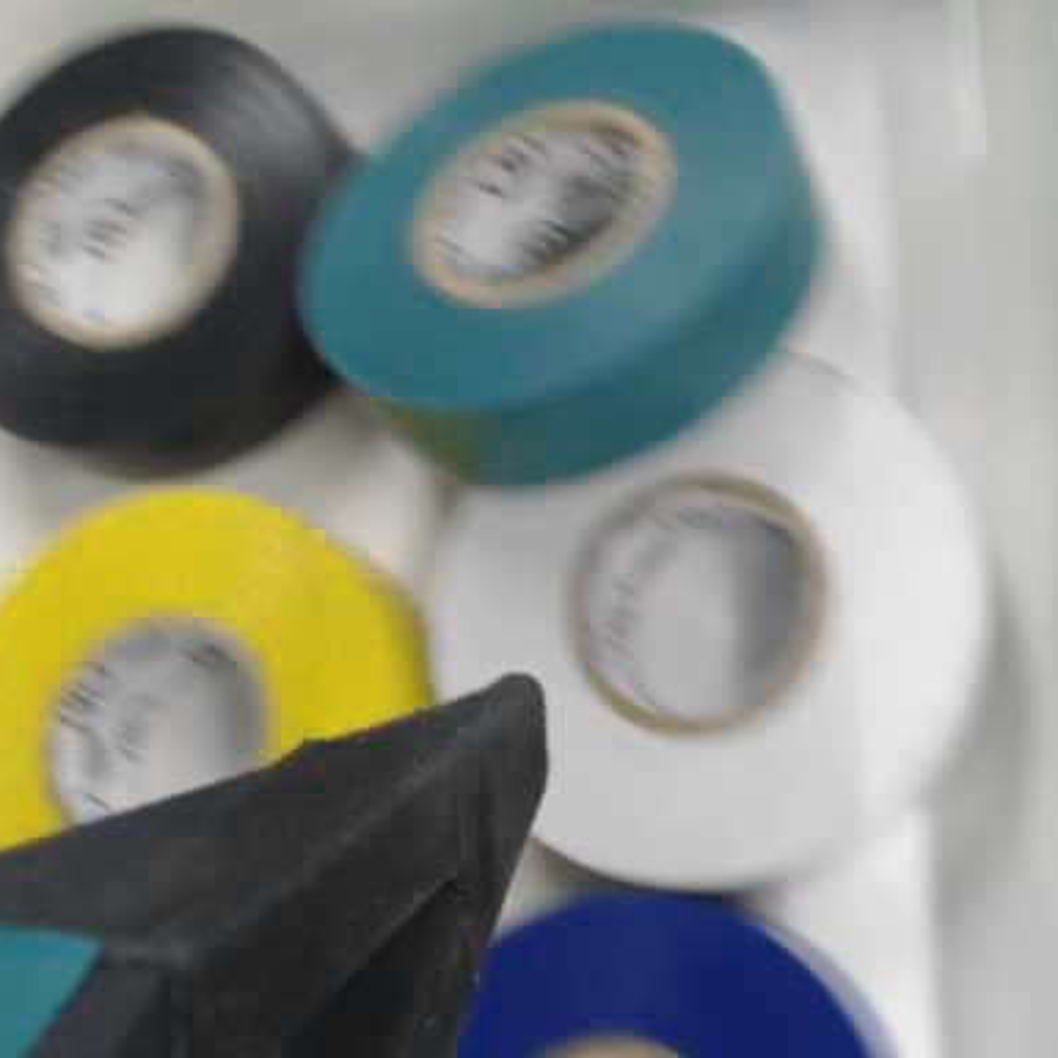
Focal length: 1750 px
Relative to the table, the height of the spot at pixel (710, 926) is 19 millimetres.
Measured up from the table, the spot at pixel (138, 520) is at 18 millimetres.
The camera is 245 millimetres above the table.
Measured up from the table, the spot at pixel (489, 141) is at 28 millimetres.
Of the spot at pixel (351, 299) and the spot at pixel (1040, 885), the spot at pixel (1040, 885) is lower.
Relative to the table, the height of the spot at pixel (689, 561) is 0 millimetres.
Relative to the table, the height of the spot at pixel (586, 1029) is 19 millimetres.
